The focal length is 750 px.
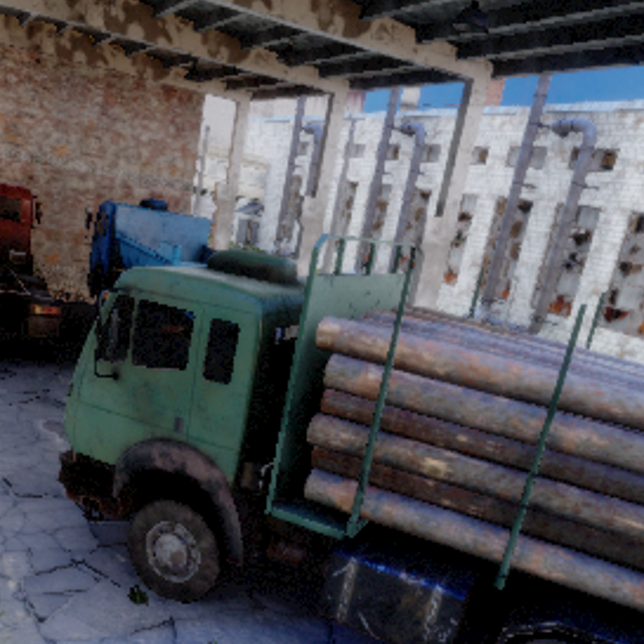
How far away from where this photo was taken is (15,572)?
8301 millimetres

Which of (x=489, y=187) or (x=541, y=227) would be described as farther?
(x=489, y=187)

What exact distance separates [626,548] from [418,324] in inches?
114

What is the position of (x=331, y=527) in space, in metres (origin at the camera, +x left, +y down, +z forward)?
(-0.09, 2.05, 7.22)

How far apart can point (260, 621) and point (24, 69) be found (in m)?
22.2

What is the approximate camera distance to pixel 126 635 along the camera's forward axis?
745cm

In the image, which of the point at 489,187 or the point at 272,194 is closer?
the point at 489,187

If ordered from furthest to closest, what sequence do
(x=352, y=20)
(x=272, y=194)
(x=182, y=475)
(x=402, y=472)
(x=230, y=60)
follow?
(x=272, y=194), (x=230, y=60), (x=352, y=20), (x=182, y=475), (x=402, y=472)

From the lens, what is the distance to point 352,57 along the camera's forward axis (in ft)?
64.5

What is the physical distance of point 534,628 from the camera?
22.2 ft

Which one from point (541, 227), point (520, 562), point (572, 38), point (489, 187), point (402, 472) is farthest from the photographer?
point (489, 187)

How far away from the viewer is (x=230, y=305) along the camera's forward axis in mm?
7776

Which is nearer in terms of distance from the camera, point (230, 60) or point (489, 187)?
point (230, 60)

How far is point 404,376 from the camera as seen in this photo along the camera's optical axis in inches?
276

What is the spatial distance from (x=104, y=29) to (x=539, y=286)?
91.1 feet

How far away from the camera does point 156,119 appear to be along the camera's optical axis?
2748cm

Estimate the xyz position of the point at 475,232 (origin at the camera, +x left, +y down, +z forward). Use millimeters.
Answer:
(-8478, -4569, 44533)

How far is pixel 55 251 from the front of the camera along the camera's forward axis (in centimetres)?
2664

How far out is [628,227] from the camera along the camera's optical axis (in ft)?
117

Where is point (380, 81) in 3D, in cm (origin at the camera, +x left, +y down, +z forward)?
(-143, -583, 2075)

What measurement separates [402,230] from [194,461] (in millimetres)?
42073

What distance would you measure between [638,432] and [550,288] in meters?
32.0

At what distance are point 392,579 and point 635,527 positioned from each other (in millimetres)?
2236
